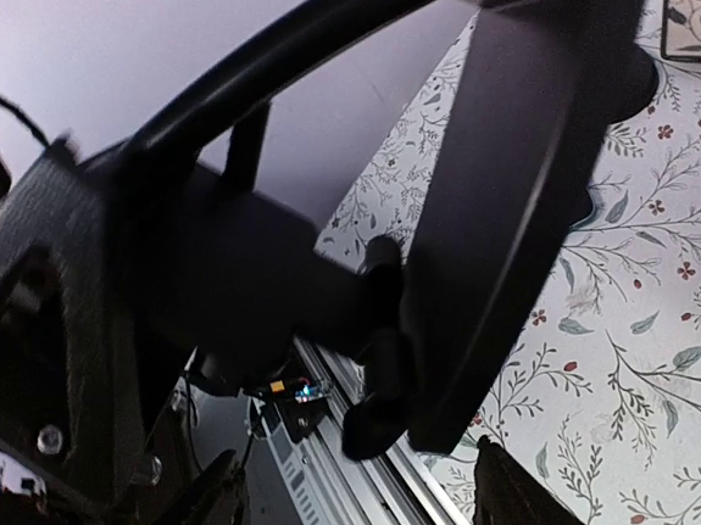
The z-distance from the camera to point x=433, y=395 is 81 mm.
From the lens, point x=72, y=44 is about 426 mm away.
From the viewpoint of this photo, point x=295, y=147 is 643 mm away.
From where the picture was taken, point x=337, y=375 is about 488 mm away.
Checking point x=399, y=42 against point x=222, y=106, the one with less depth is point x=222, y=106.
